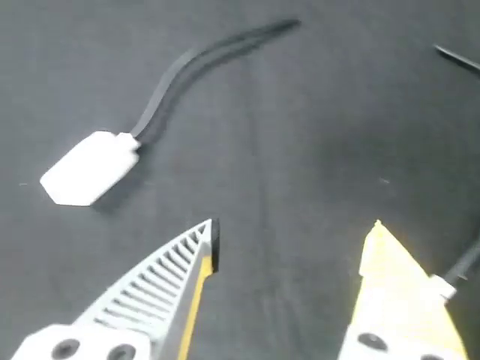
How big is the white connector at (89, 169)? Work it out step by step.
Physical span: about 6.4 cm
Edges: (54, 201), (129, 134)
Apparent span = sqrt((129 - 54)^2 + (201 - 134)^2) = 101 px
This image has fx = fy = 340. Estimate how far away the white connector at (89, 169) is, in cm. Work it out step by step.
Depth = focal length * physical span / apparent span = 340 * 6.4 / 101 = 21.5 cm
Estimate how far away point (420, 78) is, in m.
0.18
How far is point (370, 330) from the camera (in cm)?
7.6
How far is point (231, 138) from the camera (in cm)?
20.1
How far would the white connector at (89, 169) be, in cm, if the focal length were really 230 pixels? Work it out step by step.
Depth = focal length * physical span / apparent span = 230 * 6.4 / 101 = 14.6 cm
